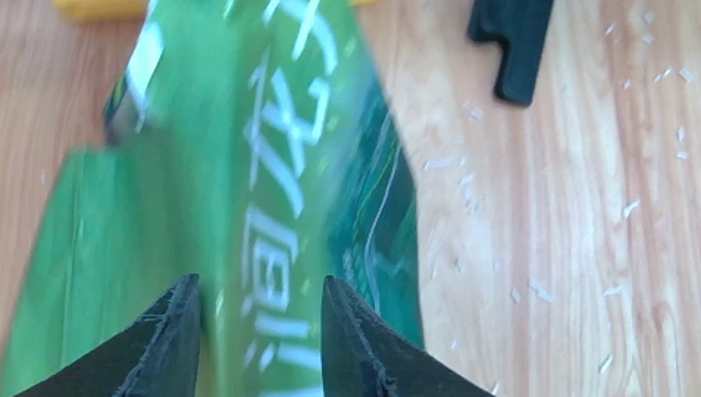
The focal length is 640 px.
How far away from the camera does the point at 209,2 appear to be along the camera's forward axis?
6.83 inches

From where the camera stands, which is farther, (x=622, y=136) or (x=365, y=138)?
(x=622, y=136)

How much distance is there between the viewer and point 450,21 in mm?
397

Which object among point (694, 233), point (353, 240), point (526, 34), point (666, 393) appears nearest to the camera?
point (353, 240)

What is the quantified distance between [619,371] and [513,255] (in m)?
0.077

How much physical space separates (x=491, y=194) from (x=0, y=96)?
0.309 metres

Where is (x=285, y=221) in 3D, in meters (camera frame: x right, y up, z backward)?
(-0.020, -0.007, -0.189)

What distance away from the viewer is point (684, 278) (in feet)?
1.154

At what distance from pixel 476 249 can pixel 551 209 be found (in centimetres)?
4.7

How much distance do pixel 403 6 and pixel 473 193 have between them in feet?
0.410

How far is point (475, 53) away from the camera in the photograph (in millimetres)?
391

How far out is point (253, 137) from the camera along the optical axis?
0.177m

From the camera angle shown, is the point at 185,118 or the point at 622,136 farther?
the point at 622,136

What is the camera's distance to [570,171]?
36.9 cm

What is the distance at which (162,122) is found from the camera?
17.3 cm

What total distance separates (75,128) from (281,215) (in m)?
0.247

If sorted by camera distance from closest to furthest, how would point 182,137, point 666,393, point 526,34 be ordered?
point 182,137 → point 666,393 → point 526,34

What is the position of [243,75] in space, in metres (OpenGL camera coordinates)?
(-0.030, 0.034, -0.175)

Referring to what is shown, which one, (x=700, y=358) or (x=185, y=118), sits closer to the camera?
(x=185, y=118)

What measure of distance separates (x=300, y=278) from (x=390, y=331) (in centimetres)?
8.7

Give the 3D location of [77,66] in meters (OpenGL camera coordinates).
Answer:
(-0.175, 0.085, -0.389)

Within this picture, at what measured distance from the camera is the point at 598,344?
0.342 metres

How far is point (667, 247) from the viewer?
0.356 metres
